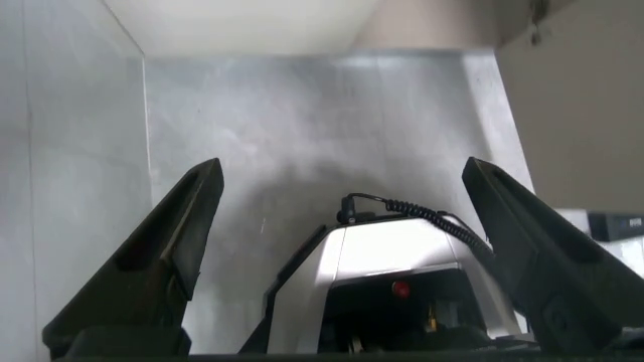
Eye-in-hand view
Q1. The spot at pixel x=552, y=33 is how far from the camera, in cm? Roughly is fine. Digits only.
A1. 63

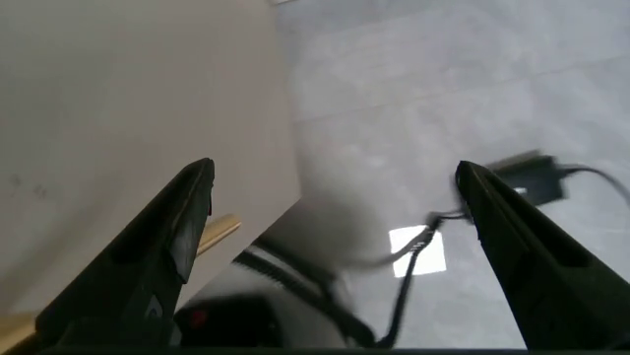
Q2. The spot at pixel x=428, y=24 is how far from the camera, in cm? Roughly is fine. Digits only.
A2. 72

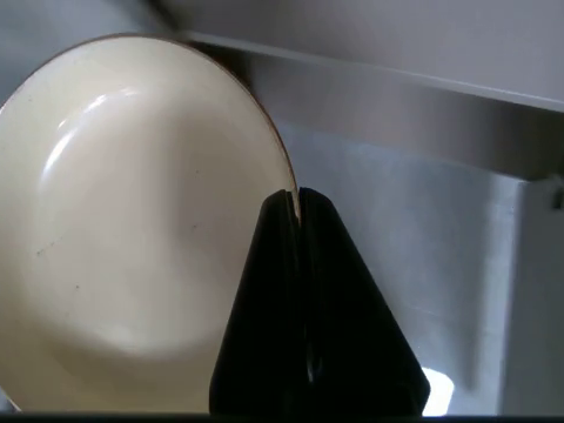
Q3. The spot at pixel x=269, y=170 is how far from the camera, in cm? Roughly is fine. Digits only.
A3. 15

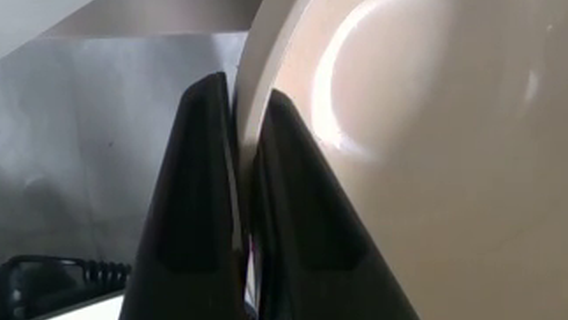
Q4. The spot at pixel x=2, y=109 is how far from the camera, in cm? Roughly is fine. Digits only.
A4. 68

